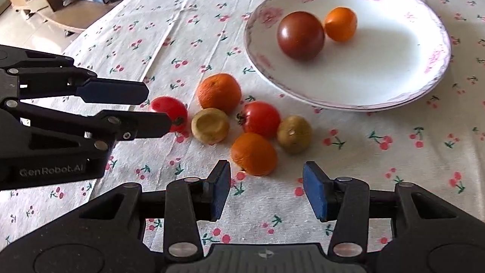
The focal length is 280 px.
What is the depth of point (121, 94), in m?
0.19
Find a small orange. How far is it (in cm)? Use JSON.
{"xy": [340, 24], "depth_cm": 24.2}
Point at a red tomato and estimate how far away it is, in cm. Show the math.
Position in the image: (261, 119)
Endpoints: (243, 113), (279, 125)
Apparent span = √((279 - 243)² + (125 - 113)²) = 38 px
Real span ≈ 2.6 cm
Depth = focal length × real span / apparent span = 280 × 2.6 / 38 = 19.2 cm
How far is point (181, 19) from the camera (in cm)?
32.5
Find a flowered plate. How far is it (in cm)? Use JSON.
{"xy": [433, 74], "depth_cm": 19.1}
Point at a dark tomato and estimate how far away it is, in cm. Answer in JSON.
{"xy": [301, 36], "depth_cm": 22.4}
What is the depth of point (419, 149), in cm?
18.4
